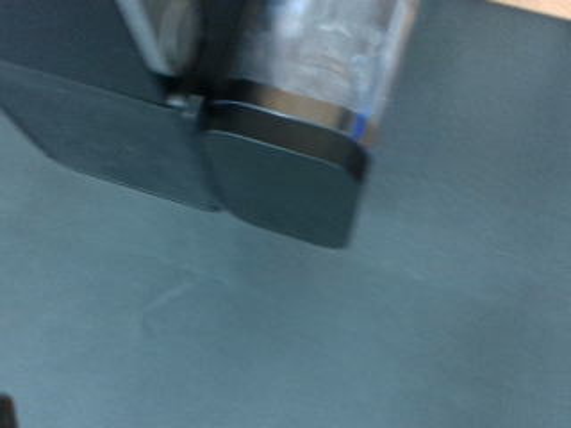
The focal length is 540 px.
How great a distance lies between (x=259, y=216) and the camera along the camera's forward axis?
12.59 inches

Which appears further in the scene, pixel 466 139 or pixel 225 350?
pixel 466 139

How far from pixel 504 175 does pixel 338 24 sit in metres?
0.251

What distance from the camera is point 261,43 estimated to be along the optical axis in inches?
10.11

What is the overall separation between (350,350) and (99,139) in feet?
0.764

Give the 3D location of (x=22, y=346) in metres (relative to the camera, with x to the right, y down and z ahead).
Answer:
(-0.203, 0.100, 0.409)

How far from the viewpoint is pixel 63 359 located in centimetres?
40.4

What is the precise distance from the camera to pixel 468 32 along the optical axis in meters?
0.505

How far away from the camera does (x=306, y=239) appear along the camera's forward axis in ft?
1.089

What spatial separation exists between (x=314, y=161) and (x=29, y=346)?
29.8 centimetres

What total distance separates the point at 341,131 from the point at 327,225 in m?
0.075

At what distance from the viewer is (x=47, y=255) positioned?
1.430 feet

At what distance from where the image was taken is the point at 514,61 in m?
0.494

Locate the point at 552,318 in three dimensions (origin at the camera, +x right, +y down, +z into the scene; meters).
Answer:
(0.192, 0.079, 0.411)

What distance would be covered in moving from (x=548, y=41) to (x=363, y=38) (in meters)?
0.318

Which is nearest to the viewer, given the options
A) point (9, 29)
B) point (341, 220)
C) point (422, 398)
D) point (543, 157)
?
point (9, 29)

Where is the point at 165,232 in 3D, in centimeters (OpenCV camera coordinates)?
(-10.3, 1.6, 43.5)

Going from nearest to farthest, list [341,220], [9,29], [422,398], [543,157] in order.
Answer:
[9,29] → [341,220] → [422,398] → [543,157]

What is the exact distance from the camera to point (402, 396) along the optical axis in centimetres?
39.2

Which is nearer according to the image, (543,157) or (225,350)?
(225,350)

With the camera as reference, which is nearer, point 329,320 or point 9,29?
point 9,29

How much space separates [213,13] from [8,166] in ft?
1.051

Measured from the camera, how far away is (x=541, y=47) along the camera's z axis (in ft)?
1.636
